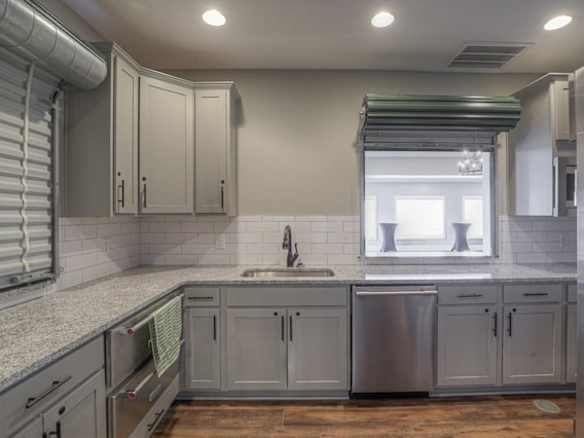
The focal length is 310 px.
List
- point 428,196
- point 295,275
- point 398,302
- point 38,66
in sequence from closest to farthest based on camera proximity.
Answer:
point 38,66 → point 398,302 → point 295,275 → point 428,196

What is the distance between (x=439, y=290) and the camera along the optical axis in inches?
88.2

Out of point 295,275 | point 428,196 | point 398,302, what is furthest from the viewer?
point 428,196

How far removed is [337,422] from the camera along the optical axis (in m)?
2.09

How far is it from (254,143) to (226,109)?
1.39 feet

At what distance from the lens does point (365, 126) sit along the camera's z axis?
2.65 m

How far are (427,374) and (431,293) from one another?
1.95ft

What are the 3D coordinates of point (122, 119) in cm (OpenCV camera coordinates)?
(-112, -66, 215)

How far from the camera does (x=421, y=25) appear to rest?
218cm

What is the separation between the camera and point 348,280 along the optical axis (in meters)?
2.25

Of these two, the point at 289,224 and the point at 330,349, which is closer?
the point at 330,349

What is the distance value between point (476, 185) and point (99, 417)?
351 centimetres

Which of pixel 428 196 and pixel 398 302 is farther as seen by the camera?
pixel 428 196

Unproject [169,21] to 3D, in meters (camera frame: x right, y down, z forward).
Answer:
(-0.84, -1.37, 2.21)

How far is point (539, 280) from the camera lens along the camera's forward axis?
223cm

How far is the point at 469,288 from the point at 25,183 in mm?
2835

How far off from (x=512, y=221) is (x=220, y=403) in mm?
2967

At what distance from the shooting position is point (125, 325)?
1.59 metres

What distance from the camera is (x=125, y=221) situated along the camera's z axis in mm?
2767

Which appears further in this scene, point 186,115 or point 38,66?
point 186,115

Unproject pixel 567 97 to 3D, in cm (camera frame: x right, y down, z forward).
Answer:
(212, -94, 232)

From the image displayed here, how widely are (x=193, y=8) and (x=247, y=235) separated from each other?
176cm

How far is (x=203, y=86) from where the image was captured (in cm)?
258
